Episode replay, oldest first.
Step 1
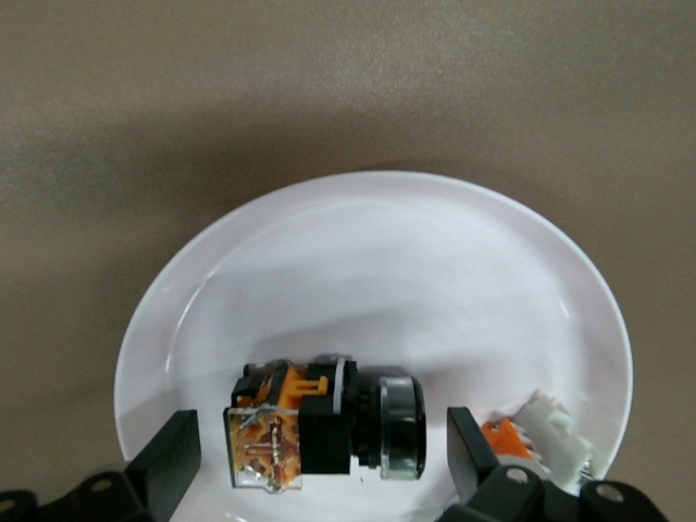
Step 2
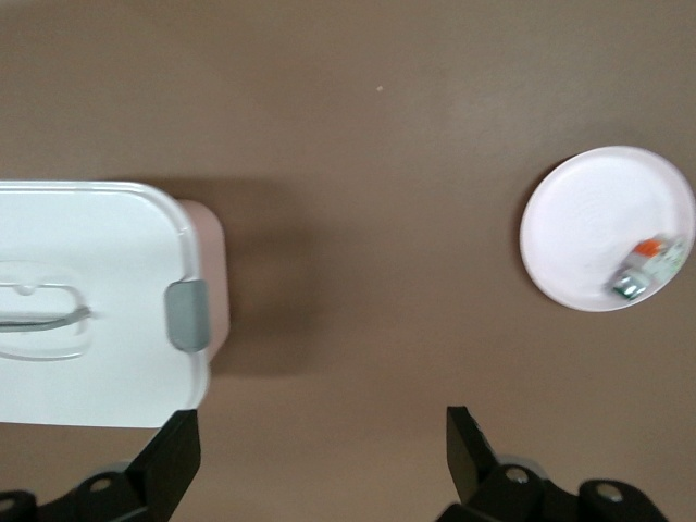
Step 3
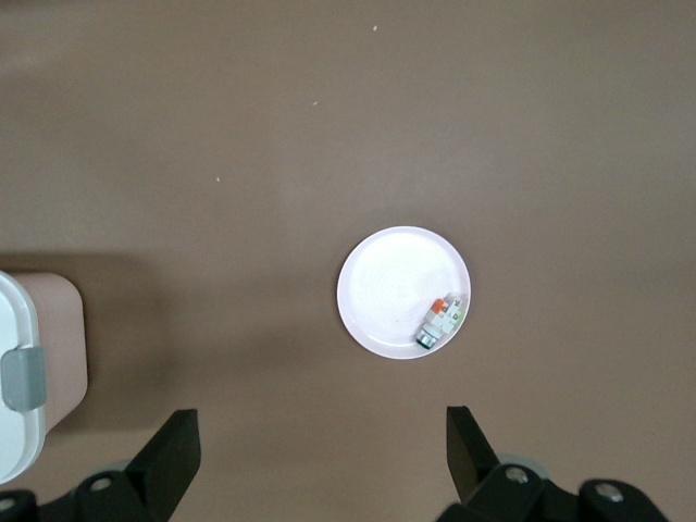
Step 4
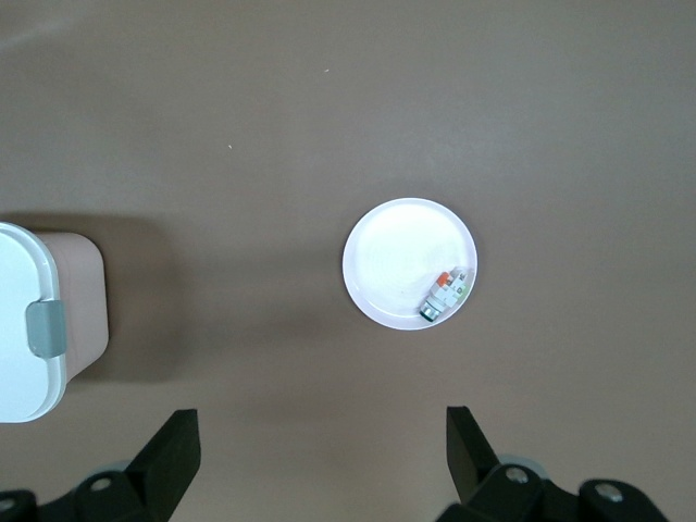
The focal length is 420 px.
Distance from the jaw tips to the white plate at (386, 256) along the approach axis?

0.436 m.

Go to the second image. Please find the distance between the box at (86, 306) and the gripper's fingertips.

0.323 m.

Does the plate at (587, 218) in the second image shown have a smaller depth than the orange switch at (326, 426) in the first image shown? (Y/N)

N.

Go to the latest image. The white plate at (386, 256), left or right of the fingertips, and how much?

Right 0.066 m.

